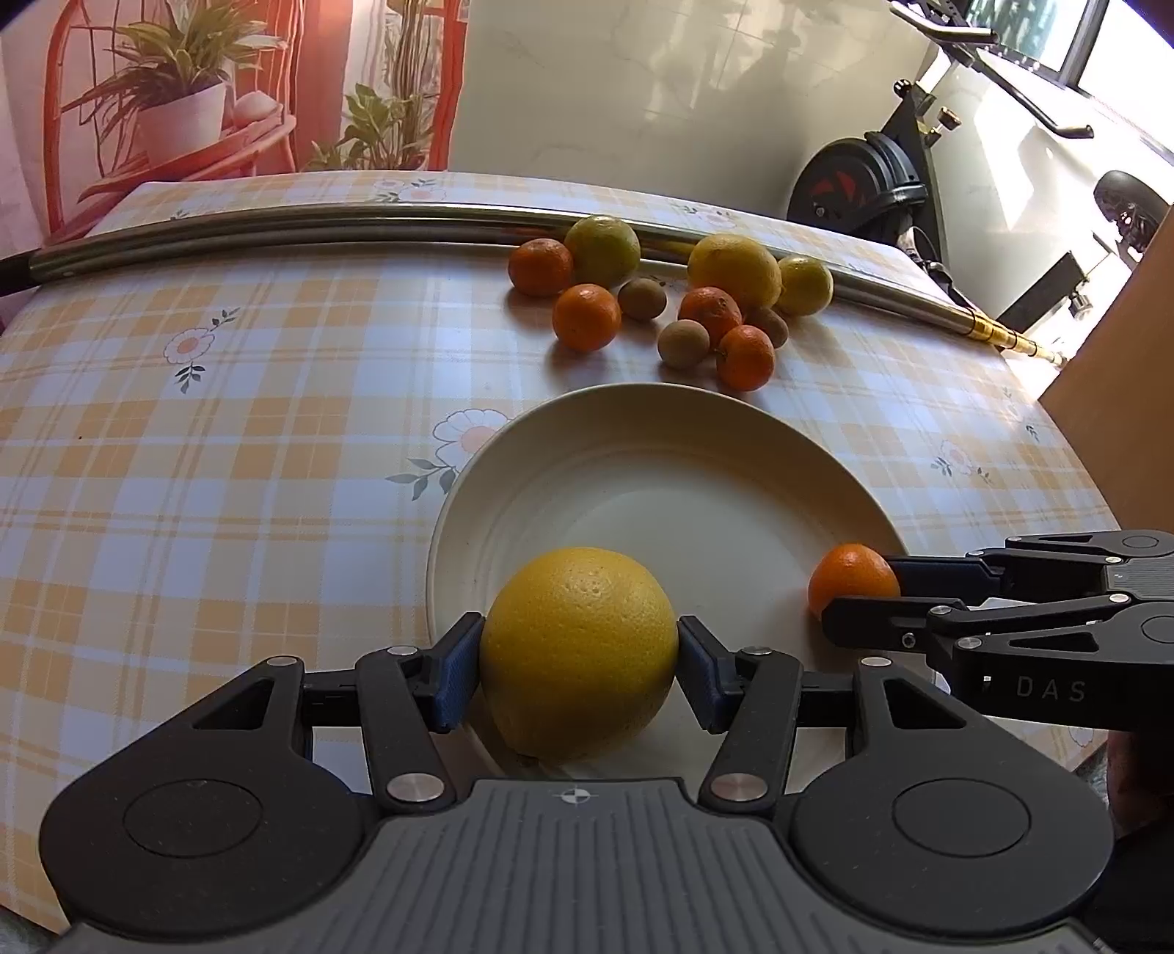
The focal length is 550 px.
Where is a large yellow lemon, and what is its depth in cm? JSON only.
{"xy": [580, 650], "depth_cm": 11.4}
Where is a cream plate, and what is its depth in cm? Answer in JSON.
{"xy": [661, 456], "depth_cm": 24.0}
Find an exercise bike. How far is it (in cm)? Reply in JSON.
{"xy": [881, 177], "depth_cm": 95.9}
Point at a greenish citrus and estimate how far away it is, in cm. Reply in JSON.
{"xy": [604, 250], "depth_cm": 30.2}
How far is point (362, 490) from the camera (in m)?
0.207
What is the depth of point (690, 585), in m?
0.209
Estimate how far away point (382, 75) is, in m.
0.716
